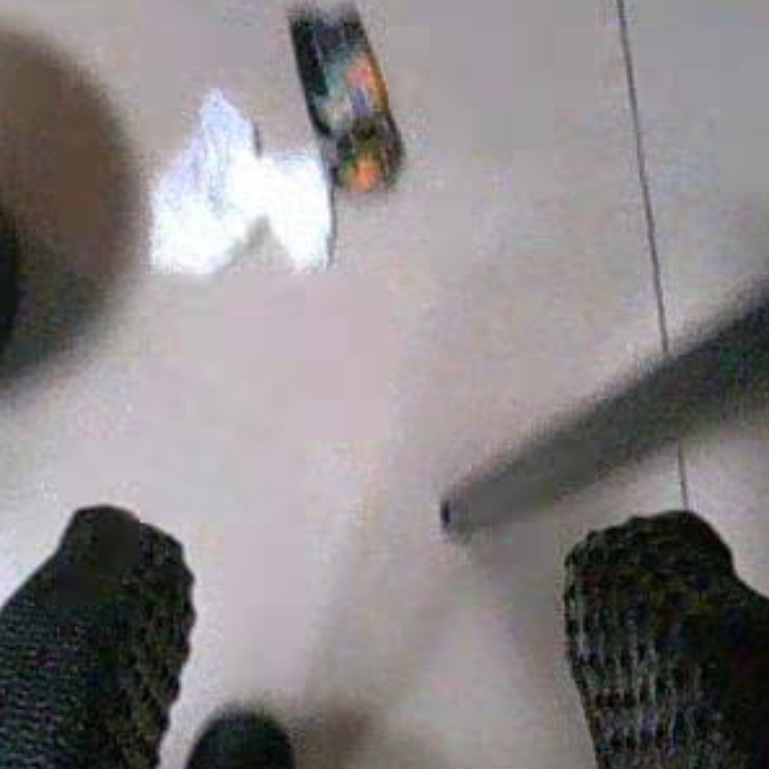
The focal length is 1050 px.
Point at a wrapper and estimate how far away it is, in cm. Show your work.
Pixel: (350, 99)
Edges: (322, 10), (372, 190)
Size in pixels = √((372 − 322)² + (190 − 10)²) = 187 px
True size ≈ 11.2 cm
Distance from the camera = focal length × true size / size in pixels = 1050 × 11.2 / 187 = 62.9 cm
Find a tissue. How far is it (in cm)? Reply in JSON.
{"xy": [234, 198], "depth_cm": 63.4}
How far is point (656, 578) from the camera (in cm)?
8.5
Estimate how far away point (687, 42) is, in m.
0.66
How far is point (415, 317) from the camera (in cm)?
63.0
